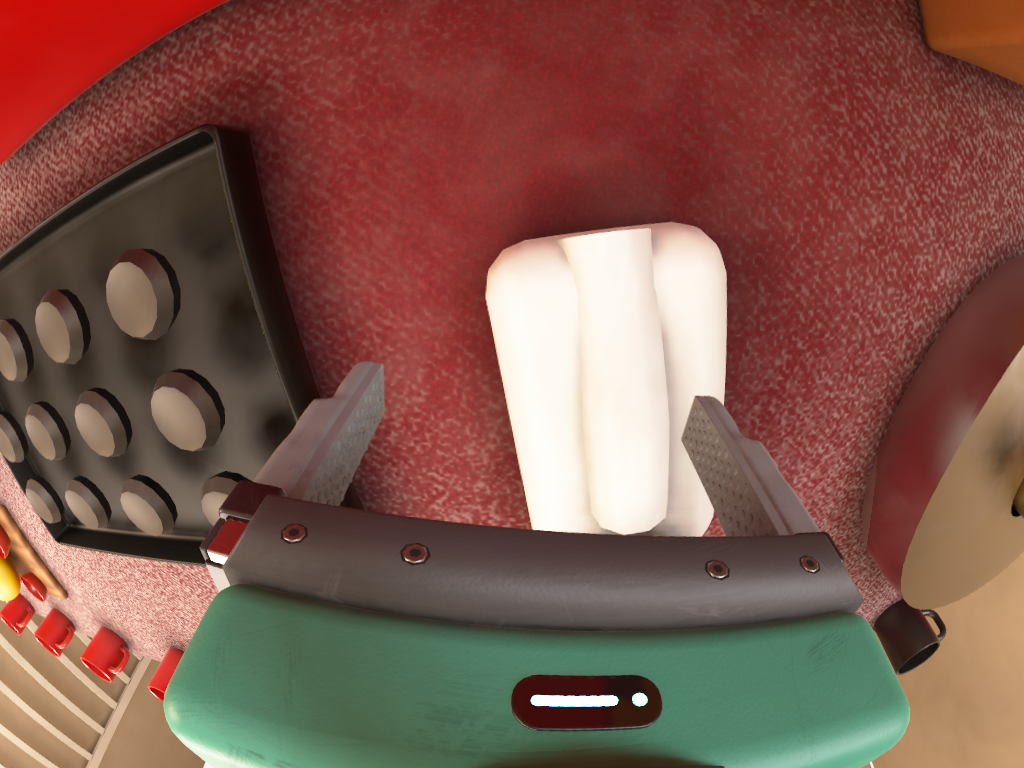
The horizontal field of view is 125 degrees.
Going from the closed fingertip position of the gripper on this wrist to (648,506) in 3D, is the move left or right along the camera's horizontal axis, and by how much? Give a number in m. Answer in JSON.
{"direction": "right", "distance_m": 0.065}

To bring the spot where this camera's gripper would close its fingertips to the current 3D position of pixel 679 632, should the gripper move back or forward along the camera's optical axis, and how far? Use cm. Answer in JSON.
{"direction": "back", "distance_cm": 10.5}

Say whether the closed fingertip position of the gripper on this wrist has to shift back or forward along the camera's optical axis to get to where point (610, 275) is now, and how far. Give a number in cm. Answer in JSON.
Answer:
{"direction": "forward", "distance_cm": 4.1}

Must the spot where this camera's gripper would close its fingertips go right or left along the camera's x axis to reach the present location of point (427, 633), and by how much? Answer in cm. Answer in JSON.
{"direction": "left", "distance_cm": 2.1}

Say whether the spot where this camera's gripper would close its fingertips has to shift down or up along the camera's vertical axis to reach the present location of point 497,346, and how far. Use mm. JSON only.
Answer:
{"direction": "up", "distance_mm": 27}

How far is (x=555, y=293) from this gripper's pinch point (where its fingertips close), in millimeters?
73

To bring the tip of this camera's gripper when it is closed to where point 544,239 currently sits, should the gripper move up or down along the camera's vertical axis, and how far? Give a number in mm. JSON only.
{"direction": "up", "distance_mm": 81}

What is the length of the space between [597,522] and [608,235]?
17.3 centimetres

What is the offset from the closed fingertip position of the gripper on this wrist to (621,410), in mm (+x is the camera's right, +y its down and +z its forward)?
(43, 6, 58)

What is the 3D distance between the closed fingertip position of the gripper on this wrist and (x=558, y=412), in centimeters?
8.3

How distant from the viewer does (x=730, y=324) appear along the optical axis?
0.925ft

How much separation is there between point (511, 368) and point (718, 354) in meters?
0.111

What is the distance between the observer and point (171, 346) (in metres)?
0.293

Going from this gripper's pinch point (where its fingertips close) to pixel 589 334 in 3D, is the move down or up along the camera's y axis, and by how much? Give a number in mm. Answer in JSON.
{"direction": "up", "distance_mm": 30}

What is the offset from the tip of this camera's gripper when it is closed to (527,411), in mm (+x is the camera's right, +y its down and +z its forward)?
(-2, 8, 85)

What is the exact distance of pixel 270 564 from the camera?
0.062 metres

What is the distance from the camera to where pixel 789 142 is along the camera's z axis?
0.226 metres

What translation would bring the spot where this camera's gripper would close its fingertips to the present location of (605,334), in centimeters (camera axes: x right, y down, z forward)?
(3.4, -3.0, 4.9)

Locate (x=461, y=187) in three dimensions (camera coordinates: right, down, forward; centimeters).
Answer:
(-2.9, -11.2, 25.0)
